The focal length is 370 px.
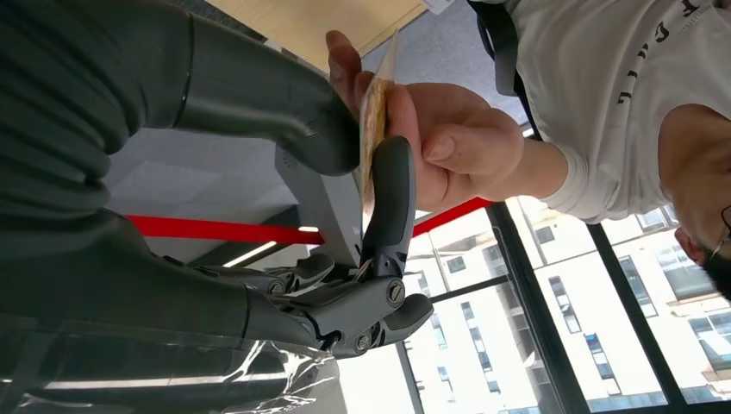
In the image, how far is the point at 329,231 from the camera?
122.2 cm

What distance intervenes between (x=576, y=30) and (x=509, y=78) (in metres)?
0.250

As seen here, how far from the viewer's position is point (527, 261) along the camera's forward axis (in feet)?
9.712

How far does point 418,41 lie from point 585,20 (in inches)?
47.03

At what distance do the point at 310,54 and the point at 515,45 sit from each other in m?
0.509

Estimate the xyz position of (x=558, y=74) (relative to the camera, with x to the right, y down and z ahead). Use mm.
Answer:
(380, -269, 721)

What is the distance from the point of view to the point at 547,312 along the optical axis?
278.9 centimetres

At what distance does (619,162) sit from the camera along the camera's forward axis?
647mm

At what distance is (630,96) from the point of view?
626mm

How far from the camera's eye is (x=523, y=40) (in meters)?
0.783

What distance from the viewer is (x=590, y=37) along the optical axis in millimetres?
673

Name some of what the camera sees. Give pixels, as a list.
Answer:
- ID card (375,113)

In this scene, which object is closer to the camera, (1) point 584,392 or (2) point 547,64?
(2) point 547,64

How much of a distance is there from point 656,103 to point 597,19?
18.7 cm

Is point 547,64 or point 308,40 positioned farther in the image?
point 547,64

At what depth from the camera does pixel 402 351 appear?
3548mm

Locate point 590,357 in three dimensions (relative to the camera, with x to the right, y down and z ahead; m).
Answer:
(1.618, 1.038, 2.623)
